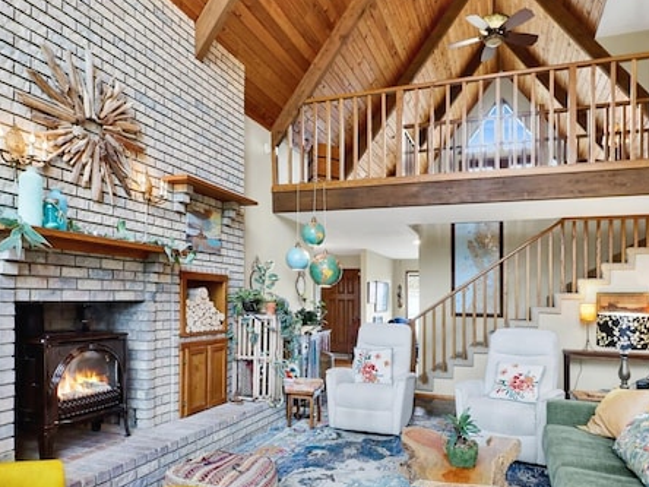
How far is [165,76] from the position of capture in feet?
13.8

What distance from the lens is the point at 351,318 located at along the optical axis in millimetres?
10733

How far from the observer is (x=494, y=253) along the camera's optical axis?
24.9 feet

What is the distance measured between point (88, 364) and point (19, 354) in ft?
1.75

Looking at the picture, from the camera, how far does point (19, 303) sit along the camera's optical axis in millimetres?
3149

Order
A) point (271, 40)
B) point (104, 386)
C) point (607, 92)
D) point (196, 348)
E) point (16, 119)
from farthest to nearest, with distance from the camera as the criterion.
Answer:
point (607, 92) > point (271, 40) > point (196, 348) > point (104, 386) > point (16, 119)

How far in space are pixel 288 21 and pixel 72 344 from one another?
12.0ft

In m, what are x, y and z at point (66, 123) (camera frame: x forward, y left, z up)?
(3.26, 1.60, 0.75)

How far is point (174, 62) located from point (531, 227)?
17.9 feet

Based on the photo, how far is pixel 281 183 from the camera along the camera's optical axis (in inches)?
242

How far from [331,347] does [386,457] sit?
22.3 ft

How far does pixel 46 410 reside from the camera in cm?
305

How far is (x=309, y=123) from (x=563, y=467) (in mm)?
4858

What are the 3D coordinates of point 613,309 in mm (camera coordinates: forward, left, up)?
(5641, -3211, -731)

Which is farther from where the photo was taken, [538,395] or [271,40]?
[271,40]

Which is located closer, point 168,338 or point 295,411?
point 168,338

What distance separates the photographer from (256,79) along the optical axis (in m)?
5.58

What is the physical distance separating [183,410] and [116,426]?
1.67ft

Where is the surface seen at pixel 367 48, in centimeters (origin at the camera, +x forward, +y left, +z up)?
(647, -55, 244)

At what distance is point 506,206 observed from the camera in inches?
202

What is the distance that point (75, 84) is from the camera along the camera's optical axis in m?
3.31

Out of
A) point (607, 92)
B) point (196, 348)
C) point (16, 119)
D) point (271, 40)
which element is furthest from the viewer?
point (607, 92)
